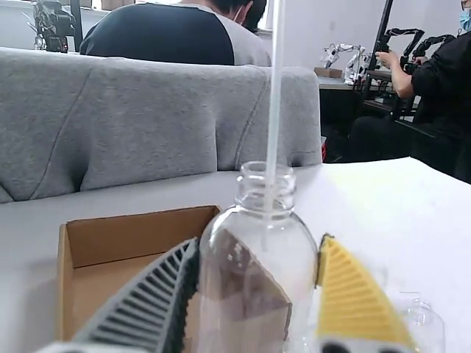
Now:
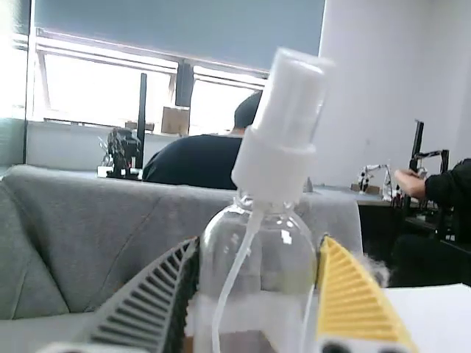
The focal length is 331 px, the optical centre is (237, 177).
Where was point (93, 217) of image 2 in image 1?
[13, 96]
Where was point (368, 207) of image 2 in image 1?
[329, 90]
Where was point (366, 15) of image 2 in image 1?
out of view
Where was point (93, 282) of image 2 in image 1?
[31, 171]
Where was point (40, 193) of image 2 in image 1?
out of view
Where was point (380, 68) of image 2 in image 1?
out of view
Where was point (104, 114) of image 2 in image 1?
out of view
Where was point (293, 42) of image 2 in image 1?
out of view
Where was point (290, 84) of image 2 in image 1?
out of view
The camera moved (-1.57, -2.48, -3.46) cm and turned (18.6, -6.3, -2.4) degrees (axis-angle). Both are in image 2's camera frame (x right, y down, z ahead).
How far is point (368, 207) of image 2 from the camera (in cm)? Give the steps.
Match in image 1: (329, 90)
Lens distortion: small
With the camera's turn undone = (329, 90) rotated by (-18.6, 6.3, 2.4) degrees = (368, 203)
Disparity in y = 203 - 207 = -4 px, too small to triangulate
Depth by eye: about 209.9 cm
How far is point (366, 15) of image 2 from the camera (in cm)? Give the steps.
Match in image 1: out of view, so can't triangulate
Depth by eye: about 295.9 cm
